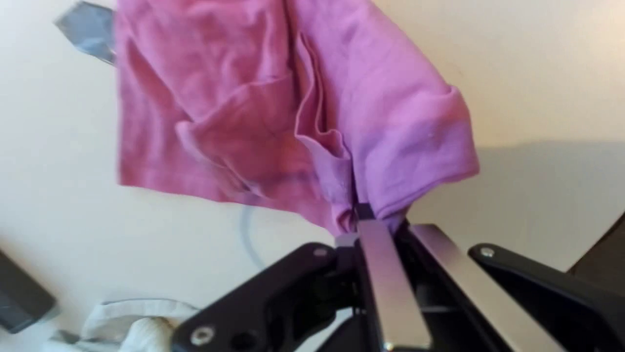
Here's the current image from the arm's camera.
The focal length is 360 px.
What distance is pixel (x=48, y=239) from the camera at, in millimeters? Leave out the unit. 337
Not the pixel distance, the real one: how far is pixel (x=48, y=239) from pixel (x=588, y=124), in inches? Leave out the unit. 18.0
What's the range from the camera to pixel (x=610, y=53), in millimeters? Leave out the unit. 228
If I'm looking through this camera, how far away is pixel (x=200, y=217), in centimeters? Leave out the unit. 30.6
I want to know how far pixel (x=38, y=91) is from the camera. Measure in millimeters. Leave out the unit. 284
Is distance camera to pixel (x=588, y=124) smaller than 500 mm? Yes.
